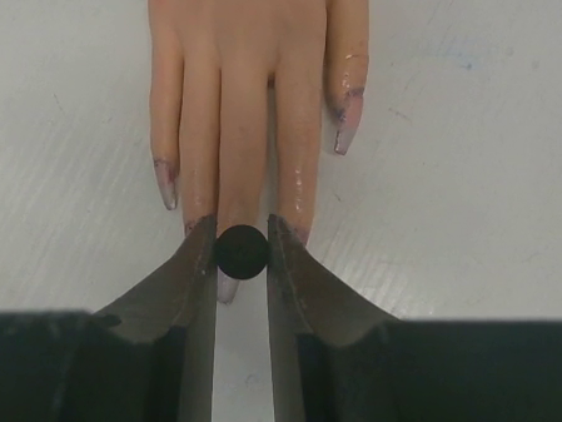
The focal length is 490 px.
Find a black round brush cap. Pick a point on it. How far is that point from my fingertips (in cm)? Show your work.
Where the fingertips would meet: pixel (243, 229), depth: about 14.9 cm
Black round brush cap: pixel (242, 251), depth: about 13.1 cm
Forward = object depth - fingertip depth = 13.1 - 14.9 = -1.8 cm
Right of the fingertips: about 0.0 cm
Down from the fingertips: about 0.4 cm
Distance = sqrt(forward^2 + right^2 + down^2) = sqrt((-1.8)^2 + 0.0^2 + 0.4^2) = 1.8 cm
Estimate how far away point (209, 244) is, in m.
0.118
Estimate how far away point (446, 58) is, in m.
0.206
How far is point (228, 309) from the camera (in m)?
0.193
